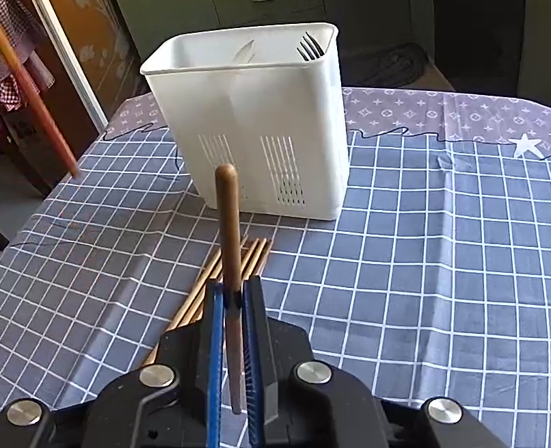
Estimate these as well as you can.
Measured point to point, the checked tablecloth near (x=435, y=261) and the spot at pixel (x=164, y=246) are 9.4 inches apart.
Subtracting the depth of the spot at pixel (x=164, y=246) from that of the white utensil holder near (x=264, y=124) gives -3.4 inches.
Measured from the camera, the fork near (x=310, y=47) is 11.3 inches away.
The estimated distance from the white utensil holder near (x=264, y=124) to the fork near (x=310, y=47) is 2.6 inches.
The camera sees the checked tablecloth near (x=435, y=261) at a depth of 12.4 inches.
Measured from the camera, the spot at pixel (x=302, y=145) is 11.9 inches away.
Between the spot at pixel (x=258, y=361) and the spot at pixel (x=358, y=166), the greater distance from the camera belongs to the spot at pixel (x=358, y=166).
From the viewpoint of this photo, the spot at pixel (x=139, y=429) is 2.7 inches away.
